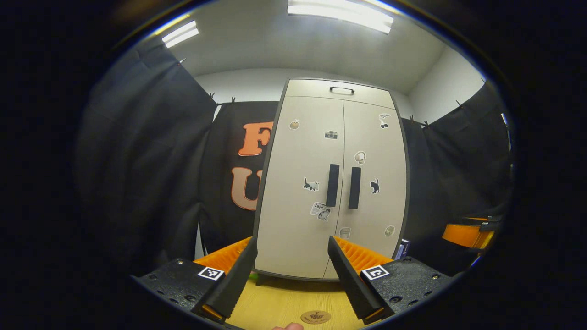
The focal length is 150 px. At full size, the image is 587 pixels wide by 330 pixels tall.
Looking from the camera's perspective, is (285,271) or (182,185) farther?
(182,185)

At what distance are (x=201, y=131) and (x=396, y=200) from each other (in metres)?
1.245

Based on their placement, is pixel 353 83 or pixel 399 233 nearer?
pixel 399 233

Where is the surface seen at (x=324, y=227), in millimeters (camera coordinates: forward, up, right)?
(423, -220, 102)

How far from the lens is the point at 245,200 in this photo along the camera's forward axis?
3.174ft

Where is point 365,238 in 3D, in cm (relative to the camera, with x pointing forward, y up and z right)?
(39.2, -27.3, 24.4)

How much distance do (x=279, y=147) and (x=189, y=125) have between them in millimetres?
748

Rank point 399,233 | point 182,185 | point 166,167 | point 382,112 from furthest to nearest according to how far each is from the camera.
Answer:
1. point 182,185
2. point 166,167
3. point 382,112
4. point 399,233

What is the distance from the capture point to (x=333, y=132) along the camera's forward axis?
497mm

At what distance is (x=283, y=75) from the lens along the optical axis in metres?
1.493

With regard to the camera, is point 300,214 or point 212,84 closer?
point 300,214

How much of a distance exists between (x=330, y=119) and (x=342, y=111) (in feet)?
0.227

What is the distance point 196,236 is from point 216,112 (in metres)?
1.161

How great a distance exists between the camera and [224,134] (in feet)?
3.427

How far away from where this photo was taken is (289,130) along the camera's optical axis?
52.3cm

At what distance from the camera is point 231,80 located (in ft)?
4.799

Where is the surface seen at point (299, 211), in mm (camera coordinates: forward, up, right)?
(445, -163, 22)

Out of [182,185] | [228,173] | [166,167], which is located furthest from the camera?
[228,173]

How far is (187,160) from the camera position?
0.788 meters

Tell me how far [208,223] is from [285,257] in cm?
74.7

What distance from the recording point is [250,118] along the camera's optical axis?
3.540 feet

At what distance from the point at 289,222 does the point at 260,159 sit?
0.654 meters

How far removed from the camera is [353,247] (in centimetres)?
10.8
